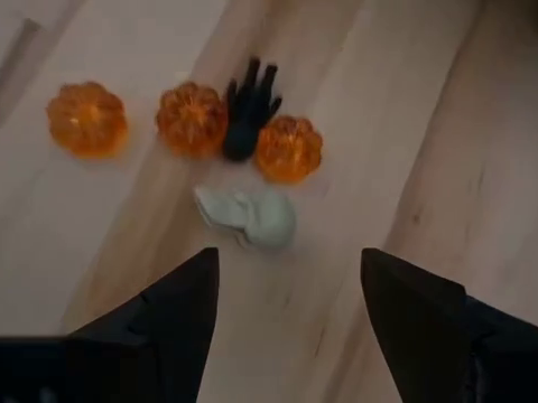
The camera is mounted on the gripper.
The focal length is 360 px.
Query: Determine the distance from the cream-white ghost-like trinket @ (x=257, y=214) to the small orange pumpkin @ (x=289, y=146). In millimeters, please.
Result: 27 millimeters
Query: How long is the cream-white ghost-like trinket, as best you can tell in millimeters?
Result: 33 millimeters
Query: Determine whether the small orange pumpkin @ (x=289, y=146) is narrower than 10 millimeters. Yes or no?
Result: no
